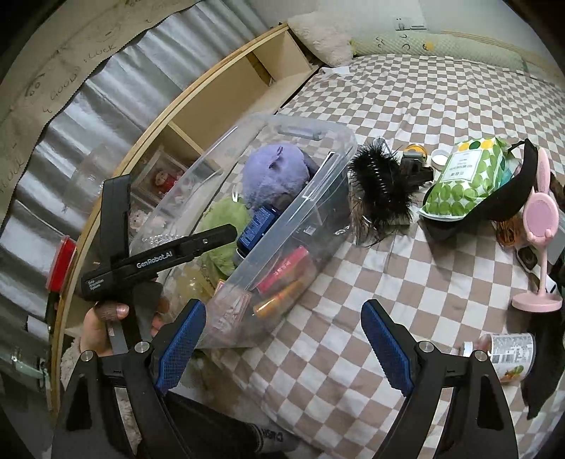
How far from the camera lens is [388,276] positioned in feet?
1.060

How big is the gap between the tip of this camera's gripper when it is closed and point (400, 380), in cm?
8.1

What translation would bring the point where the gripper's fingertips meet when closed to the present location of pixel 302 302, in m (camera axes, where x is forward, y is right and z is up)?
(0.242, 0.028, -0.067)

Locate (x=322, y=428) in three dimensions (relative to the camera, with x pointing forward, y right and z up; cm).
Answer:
(24.3, 5.7, -28.6)

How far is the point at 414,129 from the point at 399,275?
1.239ft

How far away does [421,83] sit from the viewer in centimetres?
47.5

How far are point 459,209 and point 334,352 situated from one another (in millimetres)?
284

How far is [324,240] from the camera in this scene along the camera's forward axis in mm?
342

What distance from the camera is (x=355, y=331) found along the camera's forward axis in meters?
0.305

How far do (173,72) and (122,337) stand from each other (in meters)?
0.997

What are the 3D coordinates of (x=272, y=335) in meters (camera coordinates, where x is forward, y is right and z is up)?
(0.363, -0.023, -0.164)

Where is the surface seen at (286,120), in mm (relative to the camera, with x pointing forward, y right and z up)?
(325, 3, 204)

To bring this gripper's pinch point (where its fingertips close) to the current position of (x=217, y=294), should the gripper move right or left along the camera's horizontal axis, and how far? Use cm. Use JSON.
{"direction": "left", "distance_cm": 6.8}

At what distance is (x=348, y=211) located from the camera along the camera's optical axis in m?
0.355

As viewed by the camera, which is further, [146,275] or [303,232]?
[303,232]

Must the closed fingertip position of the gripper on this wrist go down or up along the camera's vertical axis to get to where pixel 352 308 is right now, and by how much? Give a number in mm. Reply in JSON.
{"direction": "down", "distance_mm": 68}

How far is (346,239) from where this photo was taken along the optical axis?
1.297ft

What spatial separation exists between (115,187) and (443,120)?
0.656 metres

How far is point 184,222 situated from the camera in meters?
0.637

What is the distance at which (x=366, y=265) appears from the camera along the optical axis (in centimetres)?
35.2

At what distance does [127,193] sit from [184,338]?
150 millimetres

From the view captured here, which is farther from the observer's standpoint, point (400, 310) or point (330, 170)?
point (400, 310)

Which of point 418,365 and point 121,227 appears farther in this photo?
point 121,227

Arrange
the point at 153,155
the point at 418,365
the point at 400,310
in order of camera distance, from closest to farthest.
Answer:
the point at 418,365, the point at 400,310, the point at 153,155

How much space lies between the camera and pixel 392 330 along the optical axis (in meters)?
0.083

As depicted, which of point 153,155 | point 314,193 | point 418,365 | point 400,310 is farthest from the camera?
point 153,155

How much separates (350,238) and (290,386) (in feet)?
0.927
